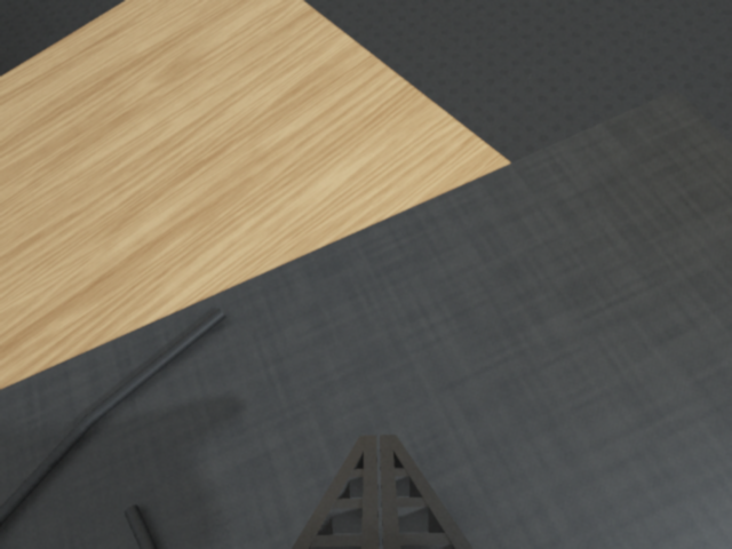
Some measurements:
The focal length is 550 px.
Question: Please tell me the depth of the point at (477, 86) as seen from the camera.
Answer: About 1085 mm.

Question: Which one's further back, the point at (612, 375) or the point at (130, 296)?
Answer: The point at (130, 296).

Question: What is the distance between the camera and the point at (660, 304)?
Answer: About 205 mm.

